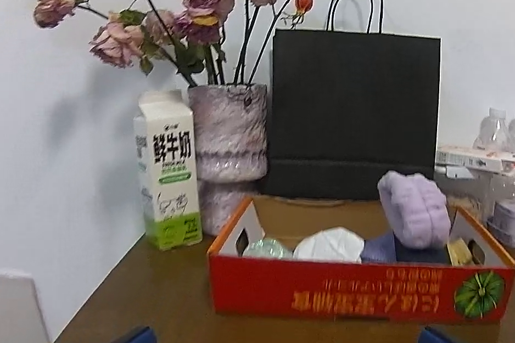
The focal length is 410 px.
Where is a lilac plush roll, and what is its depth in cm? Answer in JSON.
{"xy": [413, 211], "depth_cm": 39.9}
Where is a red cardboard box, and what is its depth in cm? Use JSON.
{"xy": [360, 293], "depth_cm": 41.1}
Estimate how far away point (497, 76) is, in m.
0.664
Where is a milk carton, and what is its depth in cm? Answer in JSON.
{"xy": [168, 180], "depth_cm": 57.6}
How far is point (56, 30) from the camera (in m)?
0.643
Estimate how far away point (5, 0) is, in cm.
61.0
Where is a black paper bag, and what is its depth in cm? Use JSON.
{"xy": [353, 115], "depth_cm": 59.0}
